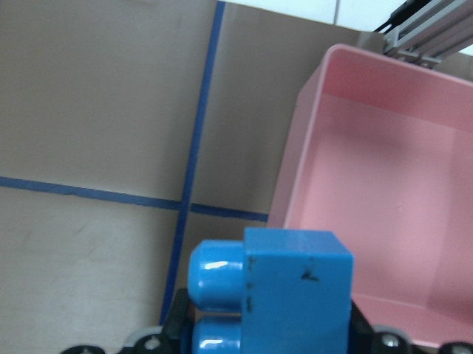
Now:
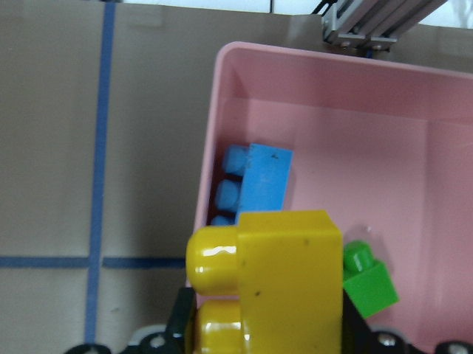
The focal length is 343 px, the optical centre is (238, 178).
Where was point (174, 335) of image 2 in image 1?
on the gripper
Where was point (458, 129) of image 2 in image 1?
out of view
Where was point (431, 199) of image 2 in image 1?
out of view
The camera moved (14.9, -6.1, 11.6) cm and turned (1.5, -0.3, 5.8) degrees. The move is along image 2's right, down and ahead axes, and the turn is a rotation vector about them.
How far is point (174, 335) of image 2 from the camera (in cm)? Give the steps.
Match in image 1: it moves with the camera, so can't triangulate
Estimated depth ≈ 11.3 cm
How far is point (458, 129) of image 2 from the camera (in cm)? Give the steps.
Match in image 1: out of view, so can't triangulate
Estimated depth ≈ 31.6 cm
